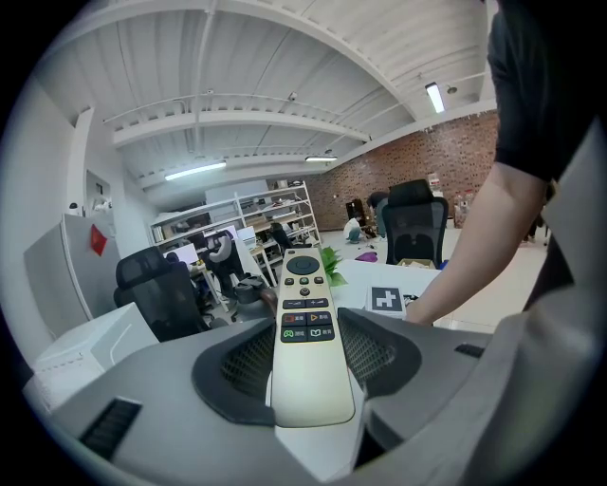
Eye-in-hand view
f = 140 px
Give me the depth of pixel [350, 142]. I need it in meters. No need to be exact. 3.96 meters
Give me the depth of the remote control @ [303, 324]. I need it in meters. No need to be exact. 0.10 meters
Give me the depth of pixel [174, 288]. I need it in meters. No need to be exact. 0.67 meters
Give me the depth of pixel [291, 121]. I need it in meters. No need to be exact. 2.15 meters
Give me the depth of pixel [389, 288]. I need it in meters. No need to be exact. 0.23 meters
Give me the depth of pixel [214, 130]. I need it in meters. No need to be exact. 1.84 meters
